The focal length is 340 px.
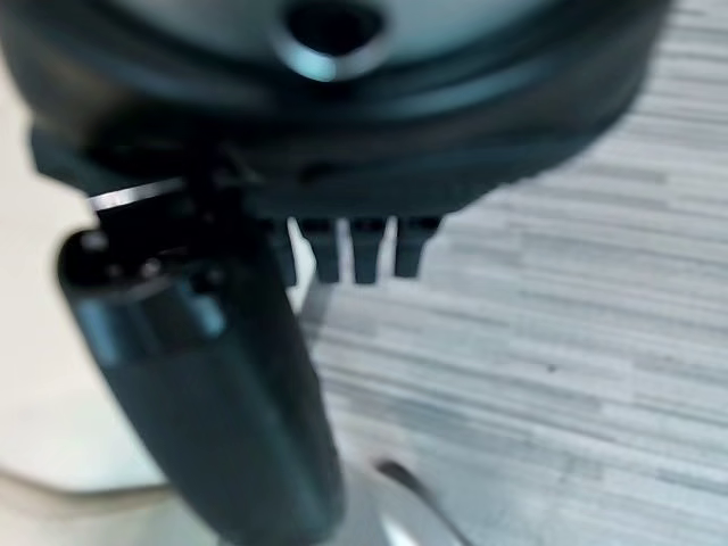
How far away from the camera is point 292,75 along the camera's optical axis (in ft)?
0.168

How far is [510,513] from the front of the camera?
0.496 m

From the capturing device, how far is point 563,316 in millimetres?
596

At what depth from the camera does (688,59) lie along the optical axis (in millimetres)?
777

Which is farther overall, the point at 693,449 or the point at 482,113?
the point at 693,449

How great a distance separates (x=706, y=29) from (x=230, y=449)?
52.01 inches

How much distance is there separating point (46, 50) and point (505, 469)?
2.045 ft

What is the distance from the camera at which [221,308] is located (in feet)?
0.225

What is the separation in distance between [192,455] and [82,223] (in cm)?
33.1

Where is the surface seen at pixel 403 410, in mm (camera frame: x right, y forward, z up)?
(68, 570, -209)

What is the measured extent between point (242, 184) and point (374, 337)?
573 millimetres

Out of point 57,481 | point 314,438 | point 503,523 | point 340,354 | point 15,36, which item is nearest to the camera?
point 15,36

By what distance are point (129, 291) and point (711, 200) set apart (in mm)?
923

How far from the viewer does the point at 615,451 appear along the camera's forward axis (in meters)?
0.508

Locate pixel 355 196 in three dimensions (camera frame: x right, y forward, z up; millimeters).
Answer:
(-1, 68, 18)

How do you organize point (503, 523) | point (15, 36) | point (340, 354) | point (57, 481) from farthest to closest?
point (340, 354) → point (503, 523) → point (57, 481) → point (15, 36)

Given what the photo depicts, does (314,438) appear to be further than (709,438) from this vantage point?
No

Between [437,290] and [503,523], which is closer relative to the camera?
[503,523]

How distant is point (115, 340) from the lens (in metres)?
0.065

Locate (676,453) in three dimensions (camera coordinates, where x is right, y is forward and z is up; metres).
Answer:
(0.460, 0.495, -0.247)

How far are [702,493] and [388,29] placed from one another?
720mm

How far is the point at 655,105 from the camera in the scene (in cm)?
73.9

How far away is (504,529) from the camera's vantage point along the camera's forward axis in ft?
1.608
